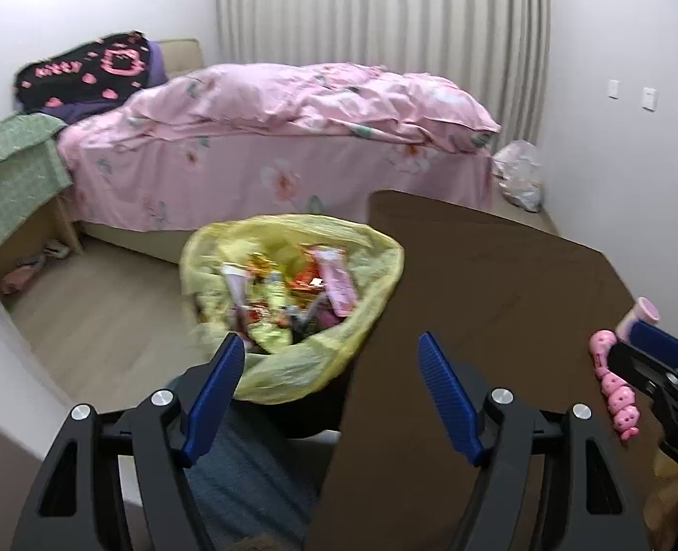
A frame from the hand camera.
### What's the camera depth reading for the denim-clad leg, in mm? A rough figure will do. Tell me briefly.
Looks like 224 mm.

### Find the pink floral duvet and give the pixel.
(283,146)

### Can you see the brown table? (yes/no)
Yes

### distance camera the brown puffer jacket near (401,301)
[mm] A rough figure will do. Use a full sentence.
No brown puffer jacket in view, so I can't say.

